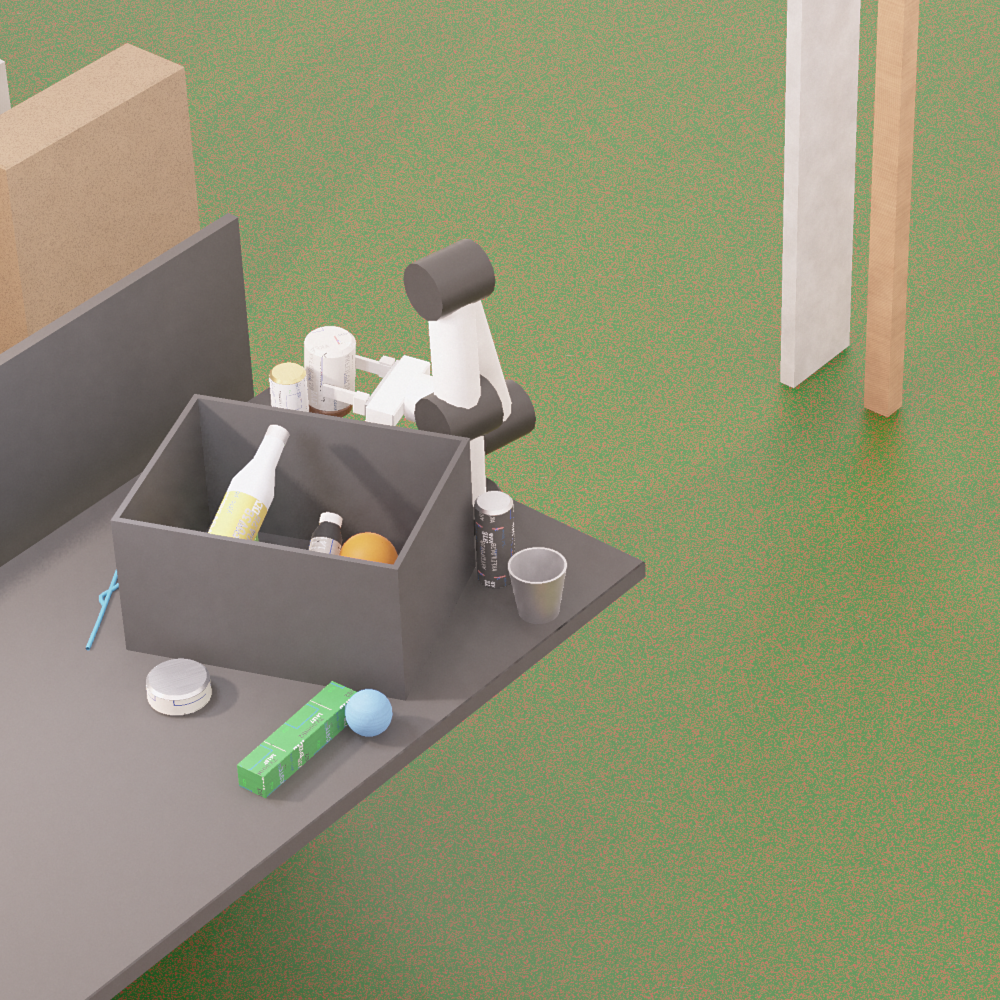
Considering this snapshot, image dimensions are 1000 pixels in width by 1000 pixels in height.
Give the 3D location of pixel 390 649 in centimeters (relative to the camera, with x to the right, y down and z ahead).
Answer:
(-14.4, 19.6, 468.6)

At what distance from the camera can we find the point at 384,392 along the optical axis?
513.6 cm

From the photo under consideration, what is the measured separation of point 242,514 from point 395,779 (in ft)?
3.183

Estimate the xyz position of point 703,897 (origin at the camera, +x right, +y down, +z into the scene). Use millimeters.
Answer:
(306, 598, 5379)

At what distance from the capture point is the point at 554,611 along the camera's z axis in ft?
15.905

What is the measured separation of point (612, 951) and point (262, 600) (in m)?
0.928

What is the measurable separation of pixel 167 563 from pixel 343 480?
12.85 inches

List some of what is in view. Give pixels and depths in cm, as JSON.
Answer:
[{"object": "ball", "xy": [368, 713], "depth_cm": 463.6}, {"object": "can", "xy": [178, 687], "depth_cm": 471.4}]

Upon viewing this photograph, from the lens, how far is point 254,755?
459.6 centimetres

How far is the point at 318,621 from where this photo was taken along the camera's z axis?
184.90 inches

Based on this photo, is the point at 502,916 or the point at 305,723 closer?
the point at 305,723

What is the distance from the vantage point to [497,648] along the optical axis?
481.4 centimetres

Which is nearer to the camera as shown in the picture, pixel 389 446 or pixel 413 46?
pixel 389 446

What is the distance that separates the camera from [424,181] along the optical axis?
7043 millimetres

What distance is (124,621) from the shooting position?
15.767 ft

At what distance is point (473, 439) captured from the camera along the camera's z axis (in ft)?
16.226

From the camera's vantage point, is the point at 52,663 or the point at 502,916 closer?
the point at 52,663

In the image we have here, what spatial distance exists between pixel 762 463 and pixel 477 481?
4.452 ft
